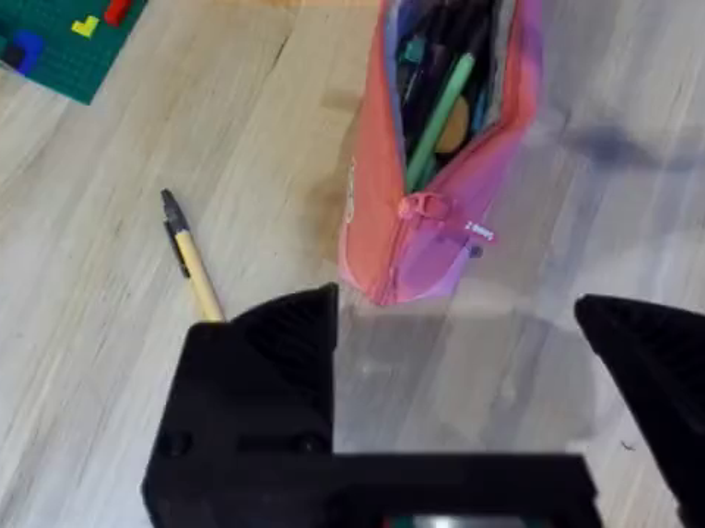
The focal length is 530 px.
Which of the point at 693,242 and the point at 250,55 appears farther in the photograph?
the point at 250,55

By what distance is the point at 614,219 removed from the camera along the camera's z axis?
1.178 feet

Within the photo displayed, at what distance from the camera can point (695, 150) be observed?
36.5cm

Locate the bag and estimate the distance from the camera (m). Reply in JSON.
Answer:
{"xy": [438, 147], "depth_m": 0.342}

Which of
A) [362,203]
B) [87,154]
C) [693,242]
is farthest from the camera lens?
[87,154]

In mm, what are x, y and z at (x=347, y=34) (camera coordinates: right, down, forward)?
(-4, -170, 399)

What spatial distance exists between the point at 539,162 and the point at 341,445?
9.11 inches

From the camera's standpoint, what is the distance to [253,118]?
0.39 m

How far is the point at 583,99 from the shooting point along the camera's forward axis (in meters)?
0.38

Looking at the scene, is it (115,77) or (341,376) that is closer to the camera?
(341,376)

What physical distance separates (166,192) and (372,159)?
16.9 centimetres

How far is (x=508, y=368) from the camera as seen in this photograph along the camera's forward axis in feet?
1.13

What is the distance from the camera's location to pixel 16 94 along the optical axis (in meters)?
0.41

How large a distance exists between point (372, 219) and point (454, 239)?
0.05 m

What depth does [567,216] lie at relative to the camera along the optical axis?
0.36 metres

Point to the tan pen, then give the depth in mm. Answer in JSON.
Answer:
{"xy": [191, 263], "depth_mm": 365}

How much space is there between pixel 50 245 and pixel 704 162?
17.97 inches

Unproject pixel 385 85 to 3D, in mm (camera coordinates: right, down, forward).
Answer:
(17, -90, 270)

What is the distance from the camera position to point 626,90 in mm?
376
